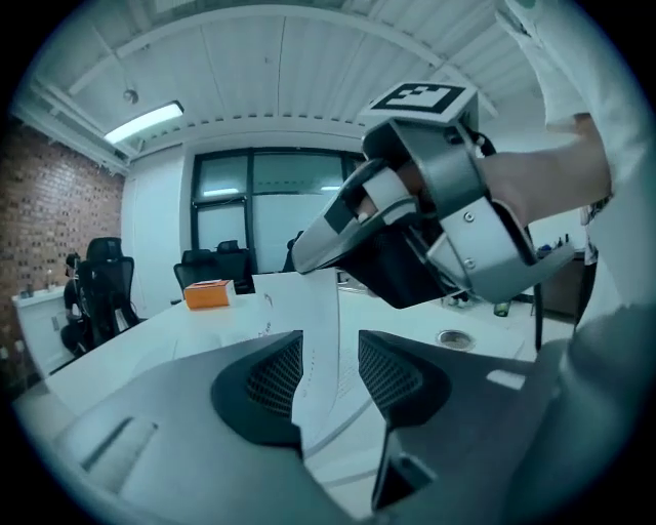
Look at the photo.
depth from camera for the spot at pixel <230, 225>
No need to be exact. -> It's 201cm away.
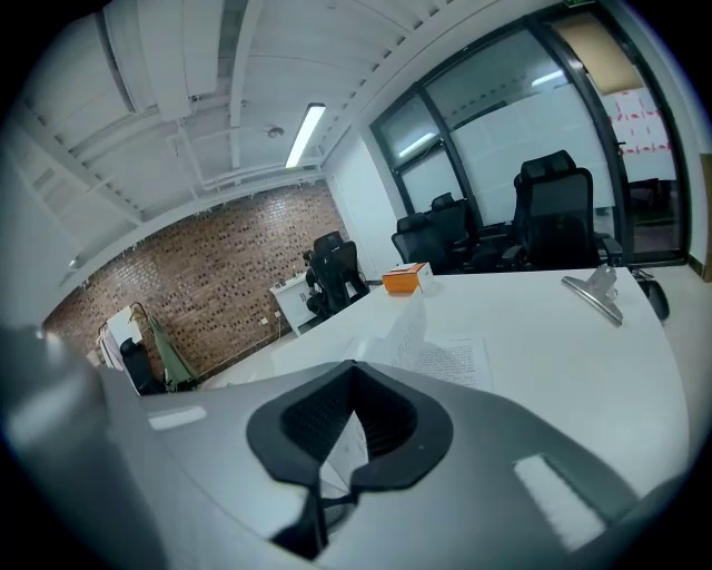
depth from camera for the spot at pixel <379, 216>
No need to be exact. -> It's 247cm away.
